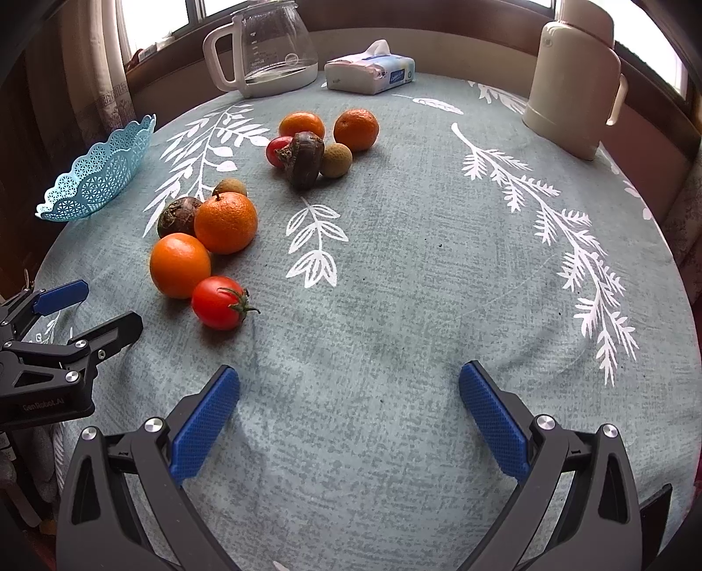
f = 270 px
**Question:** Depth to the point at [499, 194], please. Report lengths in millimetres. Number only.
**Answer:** 170

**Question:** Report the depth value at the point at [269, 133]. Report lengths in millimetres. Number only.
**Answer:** 249

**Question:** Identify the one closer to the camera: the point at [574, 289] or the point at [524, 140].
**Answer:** point at [574, 289]

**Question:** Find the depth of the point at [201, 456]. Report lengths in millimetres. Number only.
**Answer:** 67

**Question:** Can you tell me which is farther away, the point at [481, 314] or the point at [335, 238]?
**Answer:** point at [335, 238]

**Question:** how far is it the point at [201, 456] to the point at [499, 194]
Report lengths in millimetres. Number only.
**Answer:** 228

